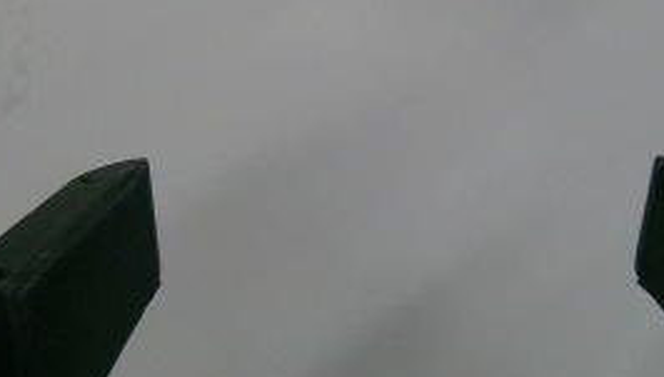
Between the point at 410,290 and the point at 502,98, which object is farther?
the point at 502,98

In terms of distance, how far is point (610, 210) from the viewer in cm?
15.9

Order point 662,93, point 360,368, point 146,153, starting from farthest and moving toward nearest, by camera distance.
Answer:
point 146,153 → point 662,93 → point 360,368

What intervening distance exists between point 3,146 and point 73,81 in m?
0.040

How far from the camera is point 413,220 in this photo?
0.557ft

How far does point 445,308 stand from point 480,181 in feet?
0.142

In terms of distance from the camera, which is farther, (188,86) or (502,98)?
(188,86)

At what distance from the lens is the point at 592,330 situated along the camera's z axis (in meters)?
0.143

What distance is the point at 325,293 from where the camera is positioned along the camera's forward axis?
0.536ft

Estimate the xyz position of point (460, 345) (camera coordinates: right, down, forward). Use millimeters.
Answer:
(34, 42, 148)

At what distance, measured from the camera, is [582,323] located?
14.4 centimetres

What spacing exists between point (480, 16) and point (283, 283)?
0.426ft

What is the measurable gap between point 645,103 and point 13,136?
0.244 m

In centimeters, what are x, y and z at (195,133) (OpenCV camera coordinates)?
(-5.2, -2.1, 20.8)

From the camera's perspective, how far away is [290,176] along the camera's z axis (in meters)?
0.189

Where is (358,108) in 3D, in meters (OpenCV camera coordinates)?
(0.010, -0.030, 0.198)

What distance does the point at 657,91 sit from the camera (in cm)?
17.7

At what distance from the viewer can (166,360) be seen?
0.163 metres

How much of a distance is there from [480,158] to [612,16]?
0.082 meters

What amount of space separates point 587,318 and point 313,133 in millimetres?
106

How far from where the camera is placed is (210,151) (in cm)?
20.2

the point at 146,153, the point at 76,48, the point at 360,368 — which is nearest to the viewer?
the point at 360,368

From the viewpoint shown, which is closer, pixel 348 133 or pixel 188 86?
pixel 348 133
